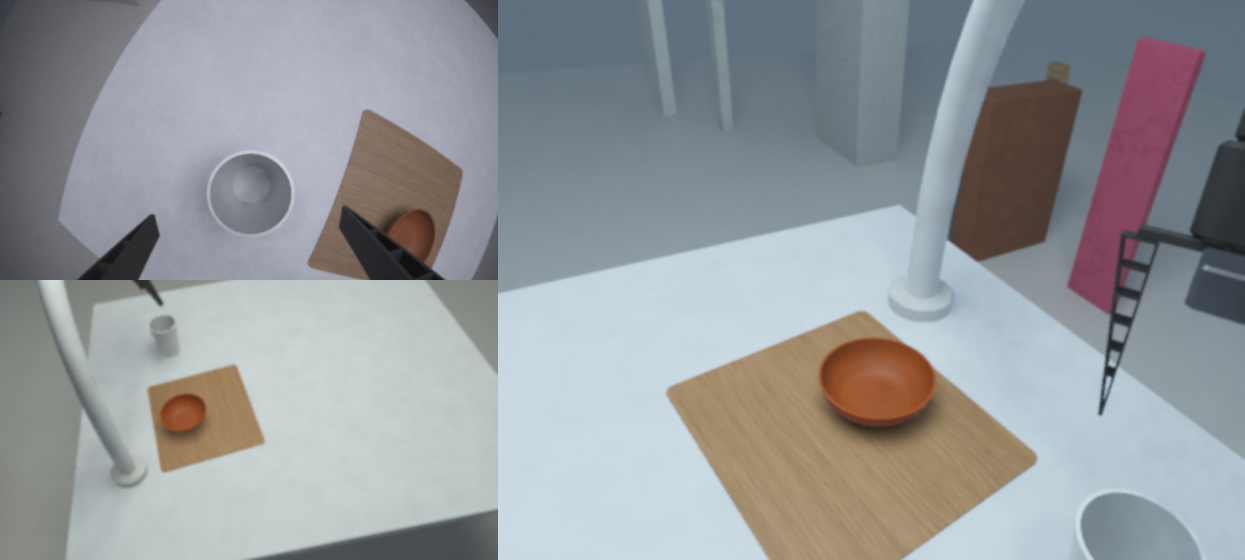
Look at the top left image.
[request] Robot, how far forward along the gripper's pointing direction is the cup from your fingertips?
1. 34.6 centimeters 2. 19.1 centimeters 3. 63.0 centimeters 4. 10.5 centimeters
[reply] 2
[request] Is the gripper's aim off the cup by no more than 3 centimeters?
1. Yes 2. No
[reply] 2
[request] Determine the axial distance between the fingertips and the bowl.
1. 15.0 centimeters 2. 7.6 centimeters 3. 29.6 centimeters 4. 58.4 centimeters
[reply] 1
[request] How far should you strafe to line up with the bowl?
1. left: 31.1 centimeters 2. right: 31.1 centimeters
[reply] 2
